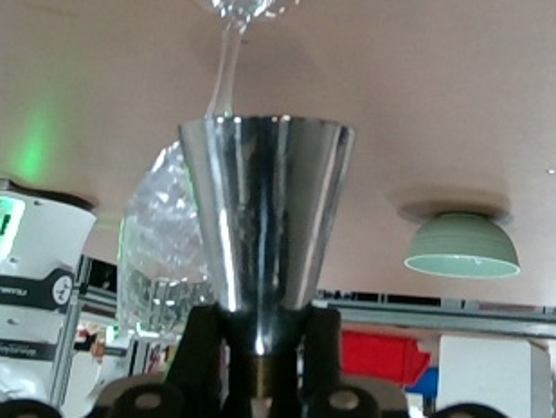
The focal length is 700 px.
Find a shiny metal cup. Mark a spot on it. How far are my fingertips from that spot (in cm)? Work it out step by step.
Where the fingertips would meet: at (262, 374), depth ≈ 16.4 cm
Shiny metal cup: at (267, 175), depth ≈ 13.9 cm
Ahead = object depth − fingertip depth = 13.9 − 16.4 = -2.5 cm
Right of the fingertips ≈ 0.3 cm
Down from the fingertips ≈ -4.9 cm
Total distance = √(ahead² + right² + down²) = √((-2.5)² + 0.3² + (-4.9)²) = 5.5 cm
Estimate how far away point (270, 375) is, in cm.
13.9
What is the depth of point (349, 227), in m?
0.94
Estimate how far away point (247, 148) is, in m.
0.14
